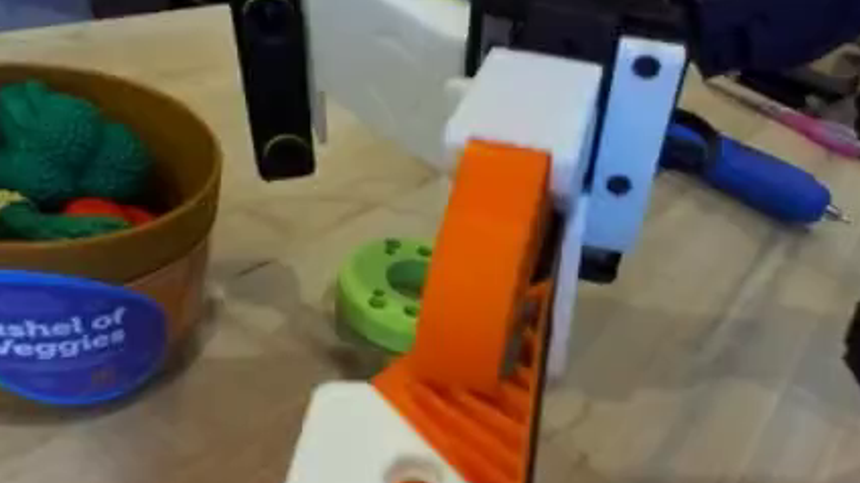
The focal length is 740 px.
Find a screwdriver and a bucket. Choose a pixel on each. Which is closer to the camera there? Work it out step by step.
Screwdriver: pixel (741, 171), depth ≈ 64.7 cm
Bucket: pixel (51, 321), depth ≈ 26.8 cm
Comparison: 26.8 < 64.7
Closer to the camera: bucket
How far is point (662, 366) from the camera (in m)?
0.452
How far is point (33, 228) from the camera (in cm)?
28.1
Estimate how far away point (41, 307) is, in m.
0.262
